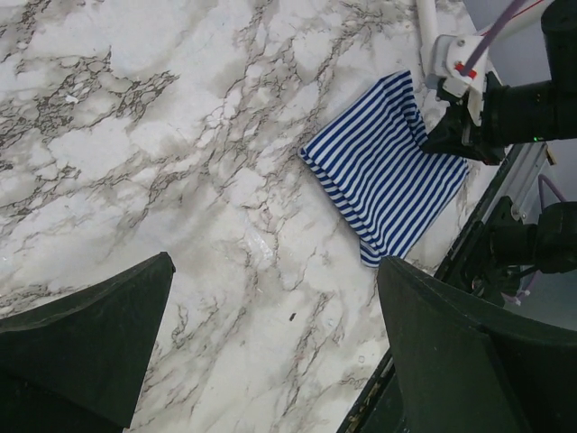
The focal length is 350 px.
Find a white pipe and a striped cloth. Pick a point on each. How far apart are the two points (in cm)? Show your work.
White pipe: pixel (524, 22), depth ≈ 51.3 cm
Striped cloth: pixel (389, 188), depth ≈ 44.3 cm
Gap in the image plane ≈ 33.4 cm
Depth gap = 51.3 − 44.3 = 7.0 cm
Total distance = √(gap in the image plane² + depth gap²) = √(33.4² + 7.0²) = 34.1 cm
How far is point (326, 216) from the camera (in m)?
0.396
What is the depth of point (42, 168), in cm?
25.8
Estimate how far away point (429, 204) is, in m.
0.472
